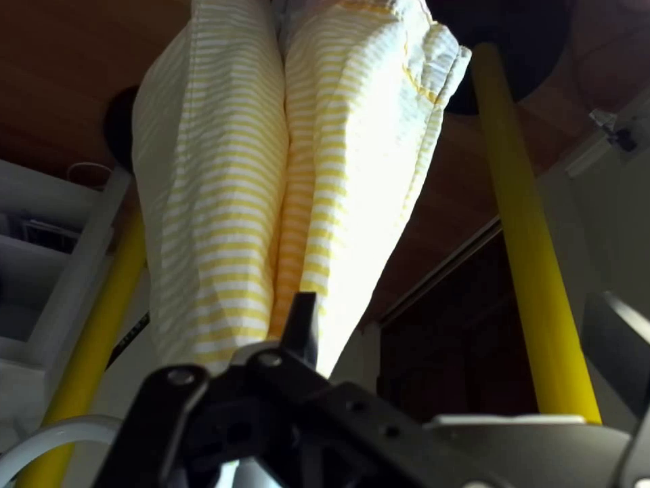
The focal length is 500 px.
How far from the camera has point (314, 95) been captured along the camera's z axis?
0.928 ft

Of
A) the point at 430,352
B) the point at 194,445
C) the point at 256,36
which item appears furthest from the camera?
the point at 430,352

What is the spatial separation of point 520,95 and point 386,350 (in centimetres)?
113.7

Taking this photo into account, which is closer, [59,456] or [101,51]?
[59,456]

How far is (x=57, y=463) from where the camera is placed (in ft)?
2.810

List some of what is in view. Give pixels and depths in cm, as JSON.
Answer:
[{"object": "curved white hook", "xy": [72, 428], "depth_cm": 31.7}, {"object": "yellow-striped cloth", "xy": [227, 196], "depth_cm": 23.6}]

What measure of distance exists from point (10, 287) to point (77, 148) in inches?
16.10

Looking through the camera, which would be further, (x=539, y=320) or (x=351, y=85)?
(x=539, y=320)

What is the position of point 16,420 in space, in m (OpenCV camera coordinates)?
(-0.739, 0.425, 1.252)

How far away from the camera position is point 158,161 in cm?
32.2

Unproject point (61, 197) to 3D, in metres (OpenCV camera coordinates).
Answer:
(-0.698, -0.123, 1.382)

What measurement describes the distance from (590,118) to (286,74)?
1088 millimetres

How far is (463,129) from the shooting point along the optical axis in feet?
4.106

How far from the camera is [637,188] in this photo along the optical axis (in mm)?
1056

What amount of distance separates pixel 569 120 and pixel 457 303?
26.52 inches

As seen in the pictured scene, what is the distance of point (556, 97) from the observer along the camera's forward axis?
1.133 meters

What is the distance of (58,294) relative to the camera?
1192 millimetres

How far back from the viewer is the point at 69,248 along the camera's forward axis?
4.585 feet
